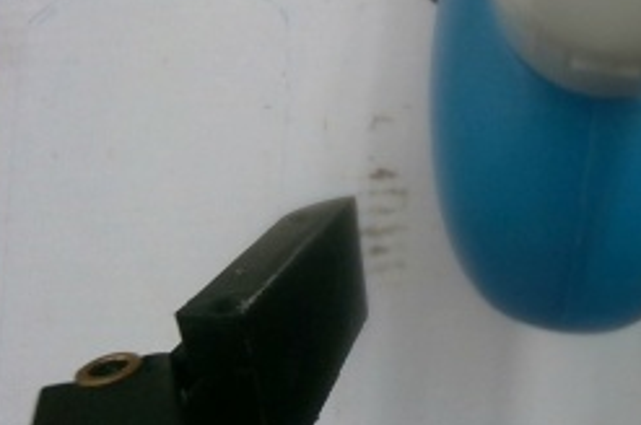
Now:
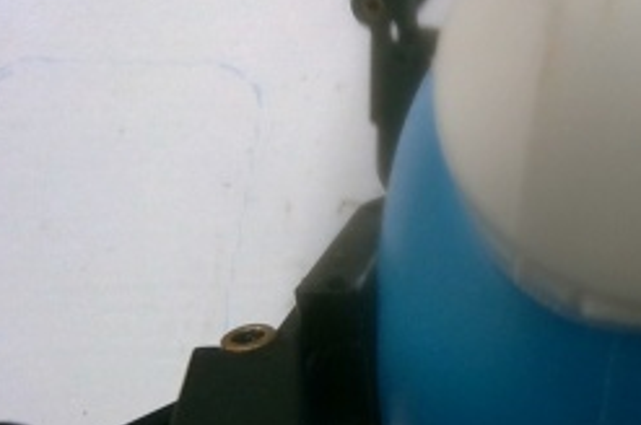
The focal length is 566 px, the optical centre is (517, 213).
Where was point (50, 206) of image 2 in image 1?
[112, 134]
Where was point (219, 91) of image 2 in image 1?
[249, 18]
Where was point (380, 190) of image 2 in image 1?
[407, 104]
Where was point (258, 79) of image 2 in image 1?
[283, 3]
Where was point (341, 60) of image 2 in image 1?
out of view
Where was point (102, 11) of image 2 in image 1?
out of view
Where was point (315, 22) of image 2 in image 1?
out of view
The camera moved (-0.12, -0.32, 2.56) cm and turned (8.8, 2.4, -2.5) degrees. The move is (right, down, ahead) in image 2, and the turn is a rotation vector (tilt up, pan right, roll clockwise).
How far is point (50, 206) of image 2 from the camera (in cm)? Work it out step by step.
Same point in image 1: (112, 134)
Lens distortion: small
Corrected for the turn = (112, 134) rotated by (-8.8, -2.4, 2.5) degrees = (82, 202)
Parallax in x = 82 - 50 = 32 px
Pixels from centre = 82 - 517 = -435 px
Depth = (focal length * move right - pixels from centre * move ahead) / parallax = (566 * (-0.12) - (-435) * 2.56) / 32 = (-67.92 - (-1113.6)) / 32 = 1045.68 / 32 = 32.7 cm
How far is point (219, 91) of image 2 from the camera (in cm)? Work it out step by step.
Same point in image 1: (249, 18)
Lens distortion: small
Corrected for the turn = (249, 18) rotated by (-8.8, -2.4, 2.5) degrees = (238, 97)
Parallax in x = 238 - 219 = 19 px
Pixels from centre = 238 - 517 = -279 px
Depth = (focal length * move right - pixels from centre * move ahead) / parallax = (566 * (-0.12) - (-279) * 2.56) / 19 = (-67.92 - (-714.24)) / 19 = 646.32 / 19 = 34.0 cm
